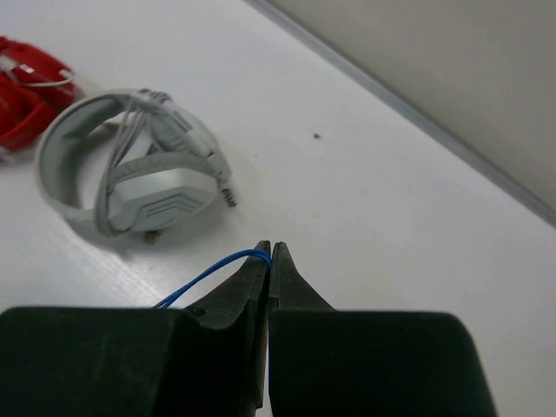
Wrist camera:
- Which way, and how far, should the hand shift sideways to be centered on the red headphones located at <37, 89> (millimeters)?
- The lateral offset of the red headphones located at <37, 89> from the gripper fingertips is 278 mm left.
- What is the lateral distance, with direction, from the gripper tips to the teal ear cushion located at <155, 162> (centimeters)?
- The lateral move that lines the hand up with the teal ear cushion located at <155, 162> is 11.8 cm left.
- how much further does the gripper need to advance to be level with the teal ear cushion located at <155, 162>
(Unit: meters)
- The forward distance from the fingertips along the gripper's pointing direction to the teal ear cushion located at <155, 162> is 0.155 m.
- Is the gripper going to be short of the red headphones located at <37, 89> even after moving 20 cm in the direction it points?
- yes
